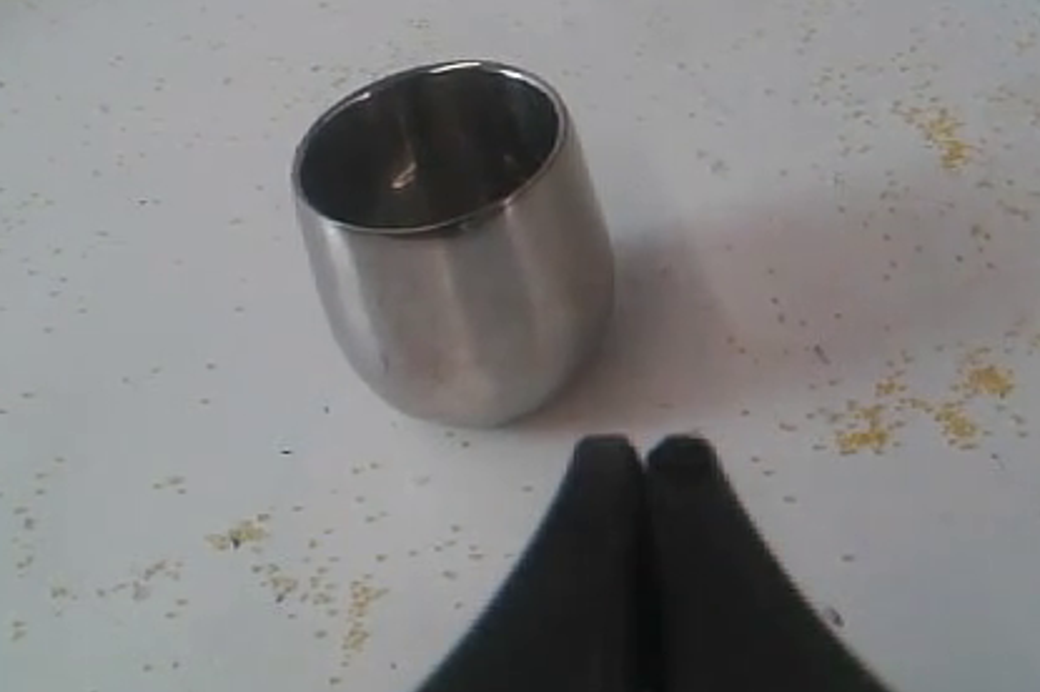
The small steel cup at [459, 251] width?
A: 0.031 m
B: 0.068 m
C: 0.021 m
D: 0.046 m
Answer:
B
Give me the range from the camera to the small steel cup at [459, 251].
A: 0.270 m
B: 0.808 m
C: 0.467 m
Answer:
A
